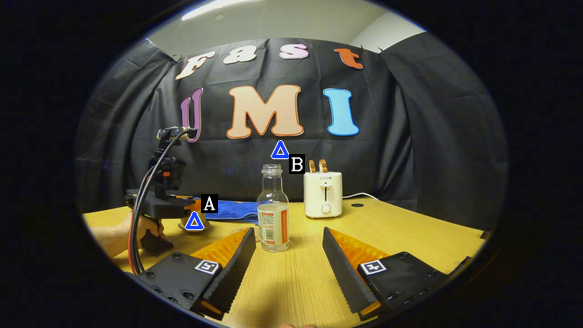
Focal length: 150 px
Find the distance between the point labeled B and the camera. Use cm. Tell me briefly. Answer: 68.3 centimeters.
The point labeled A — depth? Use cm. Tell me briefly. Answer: Roughly 29.4 centimeters from the viewpoint.
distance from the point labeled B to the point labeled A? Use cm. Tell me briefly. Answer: Around 50.7 centimeters.
